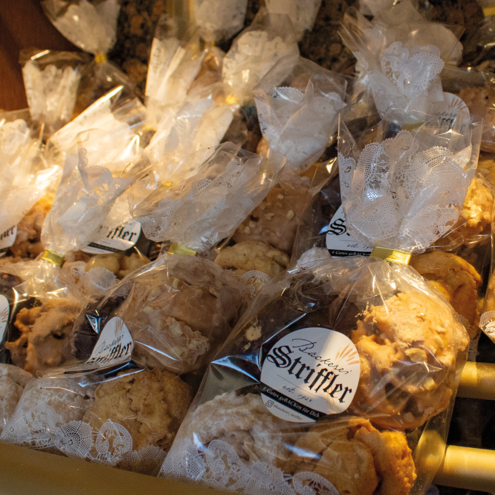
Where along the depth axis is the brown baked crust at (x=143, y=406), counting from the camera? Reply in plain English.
Looks like 46.1 centimetres.

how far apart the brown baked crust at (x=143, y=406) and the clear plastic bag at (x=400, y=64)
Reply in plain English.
My estimate is 35.7 centimetres.

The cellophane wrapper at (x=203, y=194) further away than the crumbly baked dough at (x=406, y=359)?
Yes

